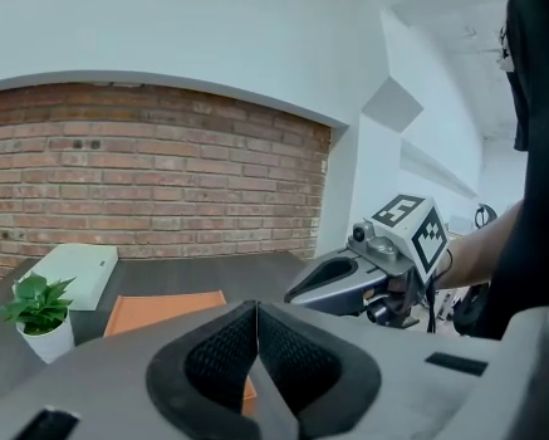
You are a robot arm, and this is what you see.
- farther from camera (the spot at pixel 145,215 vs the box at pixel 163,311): The spot at pixel 145,215.
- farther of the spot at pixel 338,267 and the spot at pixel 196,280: The spot at pixel 196,280.
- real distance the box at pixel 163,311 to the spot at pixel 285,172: 767 mm.
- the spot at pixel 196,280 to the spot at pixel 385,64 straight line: 1182 mm.
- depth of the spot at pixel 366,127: 844 mm.
